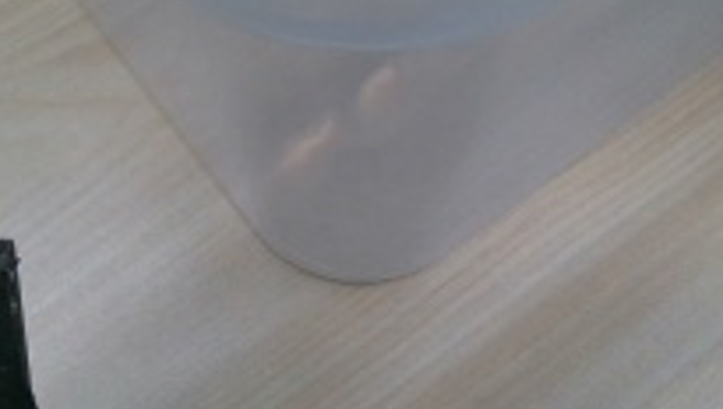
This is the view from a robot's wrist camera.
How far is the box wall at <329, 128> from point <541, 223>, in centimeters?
About 5.5 centimeters.
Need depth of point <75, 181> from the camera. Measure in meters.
It's roughly 0.182 meters from the lens.
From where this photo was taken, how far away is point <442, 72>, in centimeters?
Roughly 19.5 centimeters.
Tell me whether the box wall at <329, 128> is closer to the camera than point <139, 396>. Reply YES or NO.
NO
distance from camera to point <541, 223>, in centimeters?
I'd estimate 17.8 centimeters.
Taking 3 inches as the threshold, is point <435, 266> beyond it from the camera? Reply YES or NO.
YES
